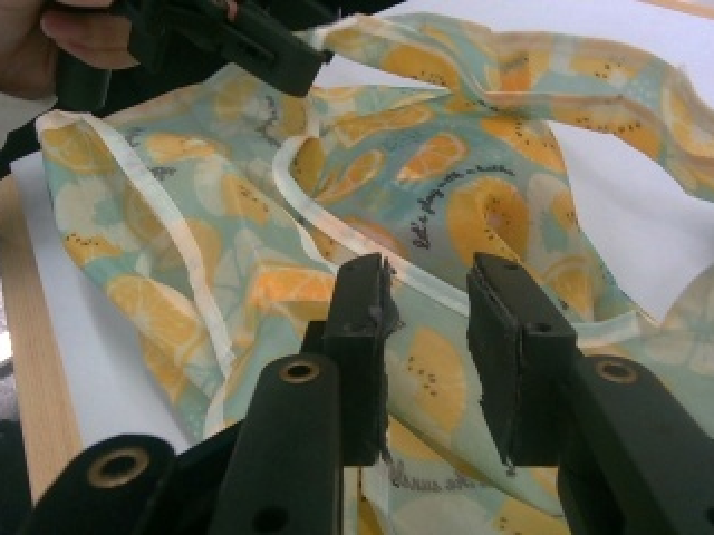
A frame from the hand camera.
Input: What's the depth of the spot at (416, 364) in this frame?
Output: The depth is 15.1 centimetres.
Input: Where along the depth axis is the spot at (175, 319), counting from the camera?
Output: I'd say 21.7 centimetres.
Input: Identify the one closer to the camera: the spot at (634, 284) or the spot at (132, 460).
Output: The spot at (132, 460) is closest.
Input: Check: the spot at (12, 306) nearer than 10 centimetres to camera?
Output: No.
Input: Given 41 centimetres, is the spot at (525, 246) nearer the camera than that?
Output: Yes.
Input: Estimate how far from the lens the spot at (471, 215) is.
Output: Approximately 17.5 centimetres.
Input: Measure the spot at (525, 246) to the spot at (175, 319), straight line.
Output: Close to 15.2 centimetres.
